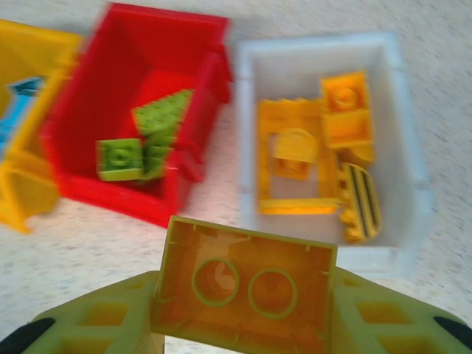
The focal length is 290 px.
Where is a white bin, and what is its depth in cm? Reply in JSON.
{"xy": [317, 46], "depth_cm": 22.4}
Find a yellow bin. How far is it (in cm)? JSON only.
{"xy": [29, 199], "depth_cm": 25.1}
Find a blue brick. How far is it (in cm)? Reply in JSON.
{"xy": [22, 88], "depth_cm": 29.6}
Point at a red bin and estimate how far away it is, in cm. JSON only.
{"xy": [147, 44], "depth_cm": 28.8}
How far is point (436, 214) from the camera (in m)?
0.247
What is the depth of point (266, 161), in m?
0.267
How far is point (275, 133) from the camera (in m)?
0.277
